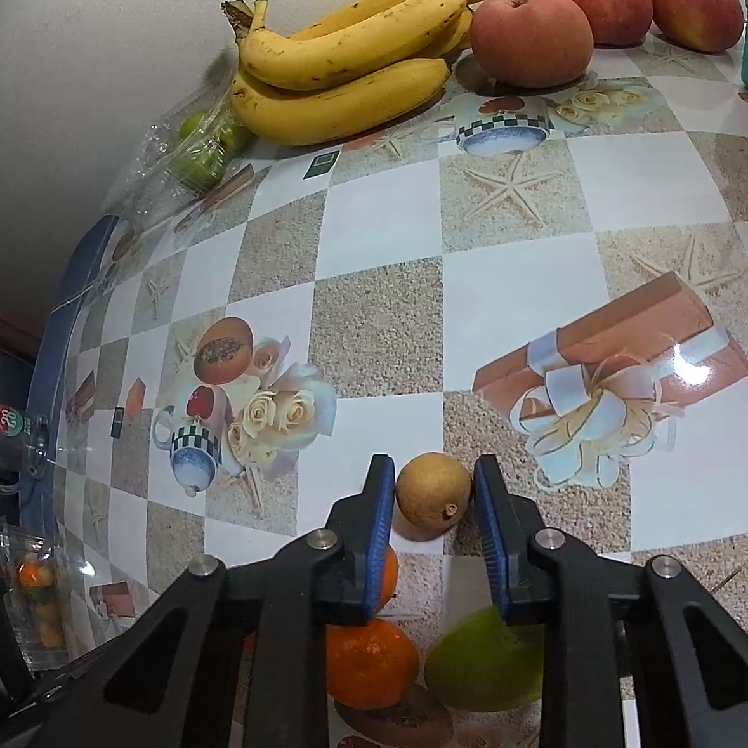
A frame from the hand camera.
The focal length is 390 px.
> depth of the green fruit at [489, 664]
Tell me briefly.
Approximately 8.5 centimeters.
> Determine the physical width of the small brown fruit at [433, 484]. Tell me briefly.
Best guess: 2.5 centimeters.
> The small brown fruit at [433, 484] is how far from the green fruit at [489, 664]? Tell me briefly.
Somewhere around 6.0 centimeters.
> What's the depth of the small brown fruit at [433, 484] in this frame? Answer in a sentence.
Its depth is about 11.8 centimeters.
